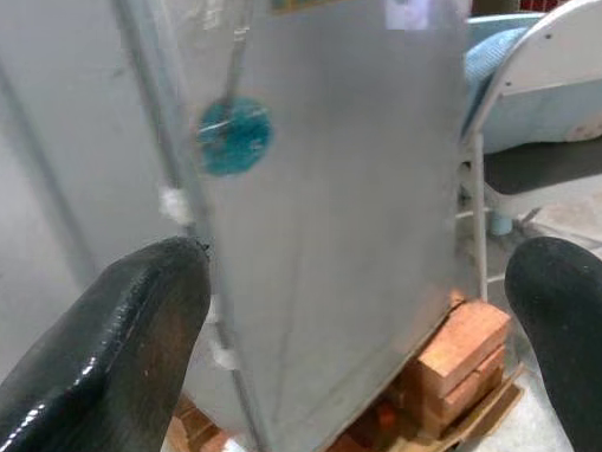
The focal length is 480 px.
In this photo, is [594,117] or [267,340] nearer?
[267,340]

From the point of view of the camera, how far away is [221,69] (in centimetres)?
39.6

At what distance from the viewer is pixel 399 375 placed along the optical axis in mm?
898

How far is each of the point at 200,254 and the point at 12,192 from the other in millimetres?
824

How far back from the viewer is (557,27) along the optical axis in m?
0.712

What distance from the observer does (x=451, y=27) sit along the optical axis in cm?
61.9

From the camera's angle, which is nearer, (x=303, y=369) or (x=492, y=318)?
(x=303, y=369)

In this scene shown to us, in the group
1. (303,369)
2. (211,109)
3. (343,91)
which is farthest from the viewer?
(303,369)

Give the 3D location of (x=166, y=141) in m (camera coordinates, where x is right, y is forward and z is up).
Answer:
(-0.108, 0.399, 0.068)

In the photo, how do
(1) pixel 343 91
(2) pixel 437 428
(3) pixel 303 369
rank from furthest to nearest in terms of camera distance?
(2) pixel 437 428, (3) pixel 303 369, (1) pixel 343 91

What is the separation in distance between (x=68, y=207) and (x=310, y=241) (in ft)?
1.598

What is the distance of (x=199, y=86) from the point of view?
1.274ft

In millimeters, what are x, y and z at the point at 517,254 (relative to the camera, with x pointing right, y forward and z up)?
(47, 101, -6)

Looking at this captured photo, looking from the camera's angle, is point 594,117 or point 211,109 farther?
point 594,117

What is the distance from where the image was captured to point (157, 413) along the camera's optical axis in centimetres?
7.6

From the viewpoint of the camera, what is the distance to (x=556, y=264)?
0.282ft

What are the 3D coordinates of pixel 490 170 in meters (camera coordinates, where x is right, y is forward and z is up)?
(0.374, 0.934, 0.108)

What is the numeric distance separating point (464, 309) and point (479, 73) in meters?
0.431

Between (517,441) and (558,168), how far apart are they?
53.4cm

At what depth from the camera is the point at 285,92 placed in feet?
1.465

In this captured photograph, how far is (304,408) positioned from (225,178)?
359mm

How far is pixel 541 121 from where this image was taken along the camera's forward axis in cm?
91.3

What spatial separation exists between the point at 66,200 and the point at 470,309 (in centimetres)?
73.5
